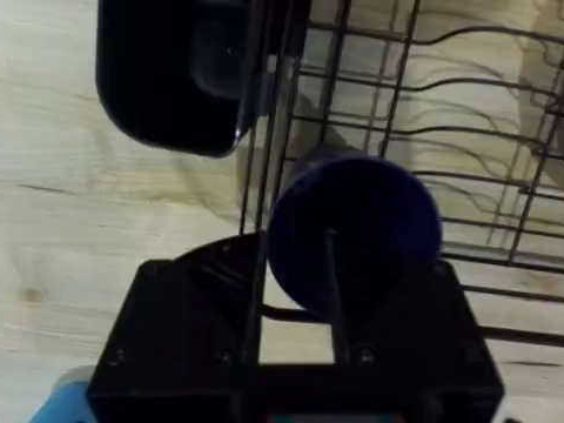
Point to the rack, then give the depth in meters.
(450, 153), 0.299 meters
